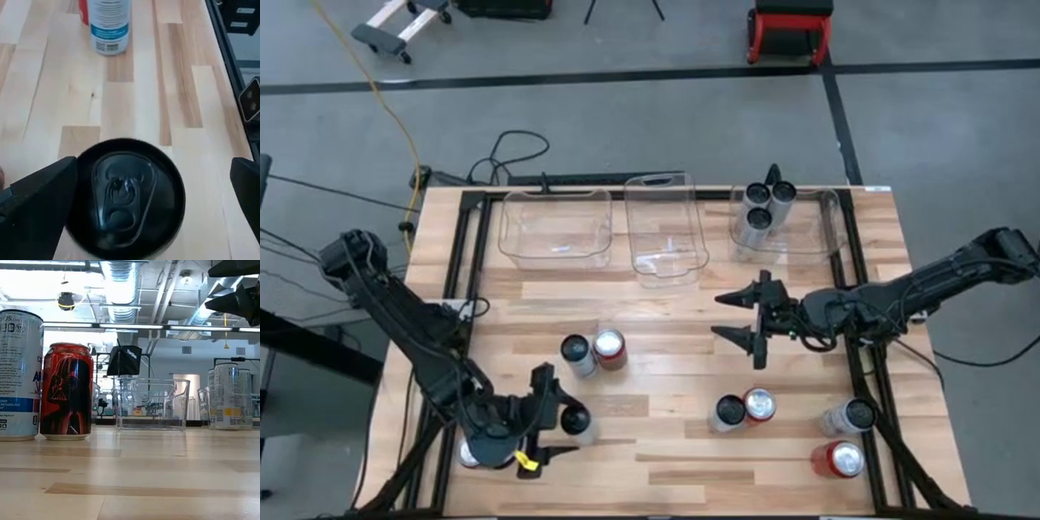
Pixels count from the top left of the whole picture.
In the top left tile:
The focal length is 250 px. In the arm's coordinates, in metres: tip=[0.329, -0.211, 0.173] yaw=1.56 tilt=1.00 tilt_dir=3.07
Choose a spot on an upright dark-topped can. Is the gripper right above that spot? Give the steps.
Upright dark-topped can: at (128, 197)
Going straight down, the gripper lands at: (148, 185)
Gap right in the picture ≈ -0.010 m
Gap up in the picture ≈ -0.006 m
Picture right, in the arm's axes = (cos(yaw), sin(yaw)) = (cos(1.56), sin(1.56)) = (0.011, 1.000)
Picture up, in the arm's axes = (-sin(yaw), cos(yaw)) = (-1.000, 0.011)
Move = gap right × picture right + gap up × picture up = -0.010 × (0.011, 1.000) + (-0.006) × (-1.000, 0.011) = (0.006, -0.010) m
New position = tip + move = (0.329, -0.211) + (0.006, -0.010) = (0.335, -0.221) m
Distance to move = √(0.006² + (-0.010)²) = 0.012 m
Lined up (within 0.02 m)? 0.012 < 0.02, so yes
